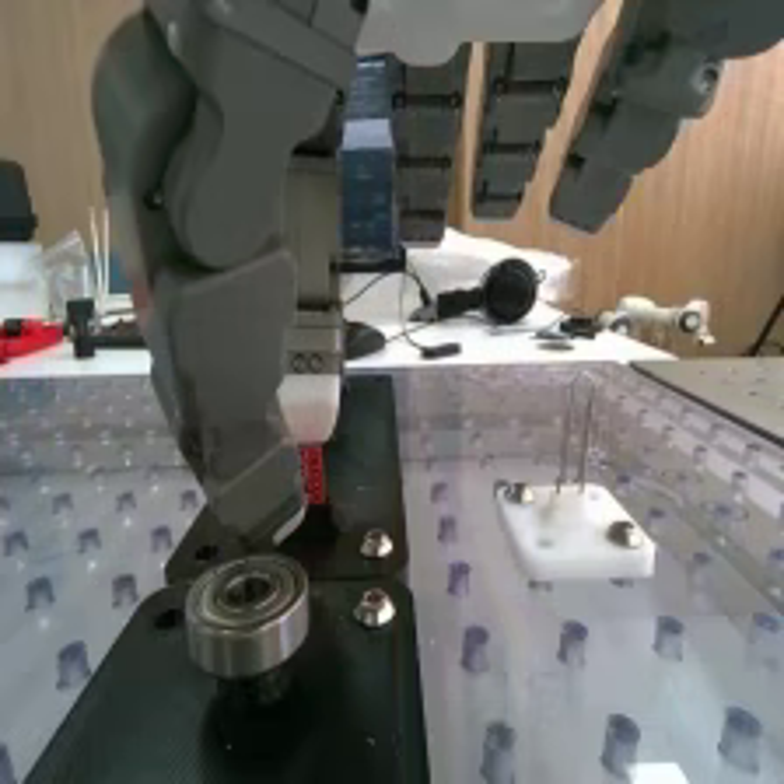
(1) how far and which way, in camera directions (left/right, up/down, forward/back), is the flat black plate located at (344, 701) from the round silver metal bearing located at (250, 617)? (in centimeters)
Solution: 1.7 centimetres right / 1.4 centimetres down / 0.4 centimetres forward.
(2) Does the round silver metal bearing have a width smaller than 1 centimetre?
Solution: No.
